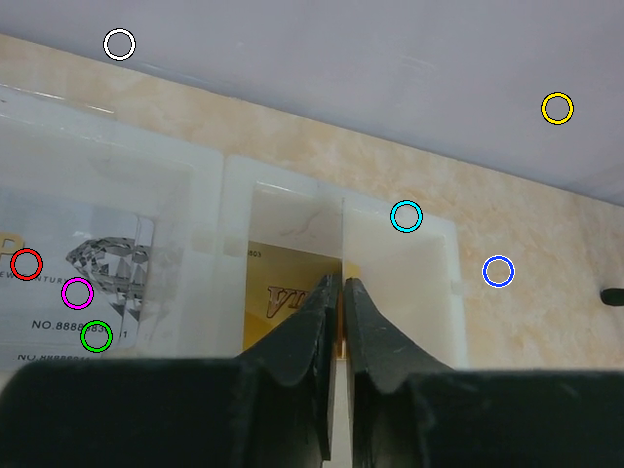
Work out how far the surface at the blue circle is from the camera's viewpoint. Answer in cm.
34.8 centimetres.
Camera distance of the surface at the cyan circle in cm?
19.7 centimetres.
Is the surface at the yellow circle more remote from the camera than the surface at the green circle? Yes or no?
Yes.
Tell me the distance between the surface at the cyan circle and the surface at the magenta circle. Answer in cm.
14.0 centimetres.
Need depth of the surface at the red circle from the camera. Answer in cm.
15.5 centimetres.
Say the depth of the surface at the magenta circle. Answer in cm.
16.2 centimetres.
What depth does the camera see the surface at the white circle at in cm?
21.6 centimetres.
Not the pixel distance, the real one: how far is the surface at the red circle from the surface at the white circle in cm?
12.2 centimetres.
